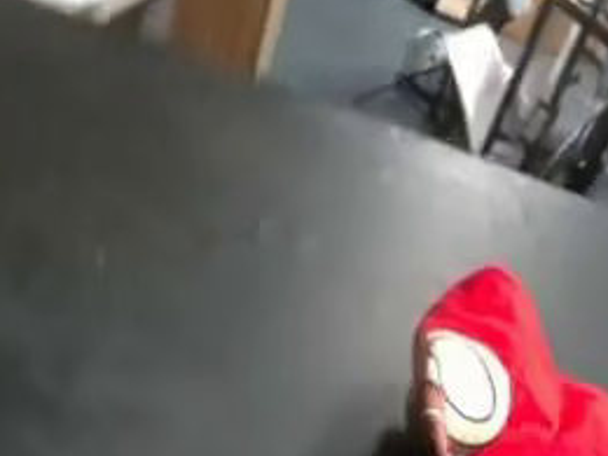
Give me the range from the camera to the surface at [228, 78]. about 55 centimeters
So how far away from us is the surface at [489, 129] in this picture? about 326 centimeters
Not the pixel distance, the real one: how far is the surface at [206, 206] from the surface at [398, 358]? about 12 centimeters
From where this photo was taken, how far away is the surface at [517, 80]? about 313 centimeters
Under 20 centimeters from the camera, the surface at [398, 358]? no
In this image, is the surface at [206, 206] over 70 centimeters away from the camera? no
